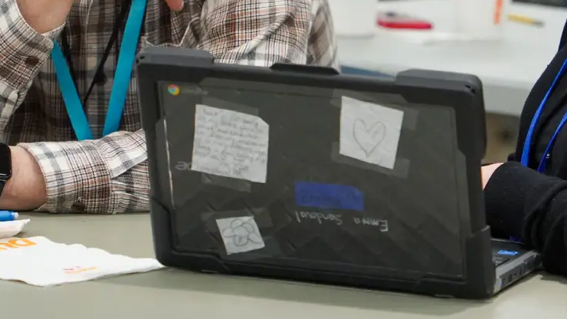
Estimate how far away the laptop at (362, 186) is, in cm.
231.1
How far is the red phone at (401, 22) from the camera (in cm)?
473.8
